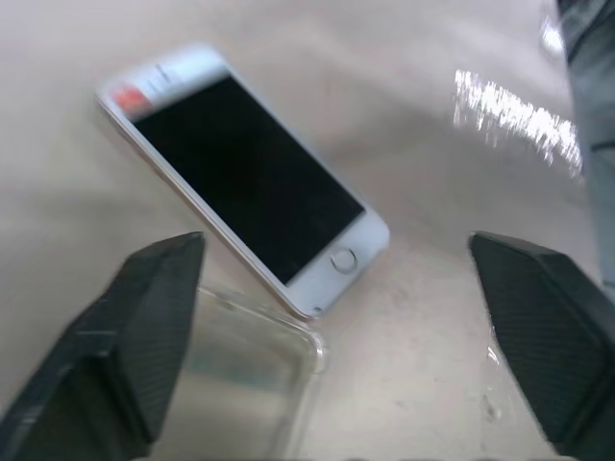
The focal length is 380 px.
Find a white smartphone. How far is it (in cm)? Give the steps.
Pixel: (317, 211)
Edges: (140, 66), (352, 281)
Size in the image = sqrt((352 - 140)^2 + (281 - 66)^2) = 302 px
Real size ≈ 12.1 cm
Distance from the camera = focal length * real size / size in the image = 380 * 12.1 / 302 = 15.2 cm
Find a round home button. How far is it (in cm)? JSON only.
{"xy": [342, 259], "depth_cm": 14.3}
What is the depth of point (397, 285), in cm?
14.8
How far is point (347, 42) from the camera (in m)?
0.203
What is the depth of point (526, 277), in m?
0.075
